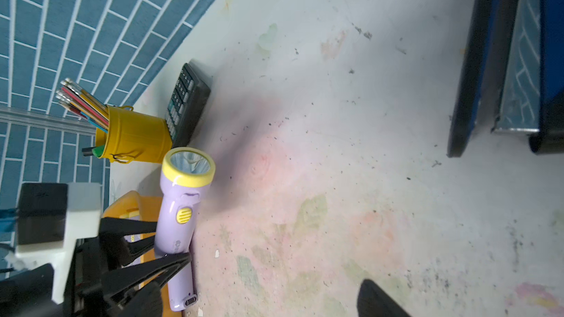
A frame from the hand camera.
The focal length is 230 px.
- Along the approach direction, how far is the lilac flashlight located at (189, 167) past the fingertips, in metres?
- 0.106 metres
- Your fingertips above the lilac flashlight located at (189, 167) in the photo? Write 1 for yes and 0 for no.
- 0
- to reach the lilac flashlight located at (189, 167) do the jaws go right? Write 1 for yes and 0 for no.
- 0
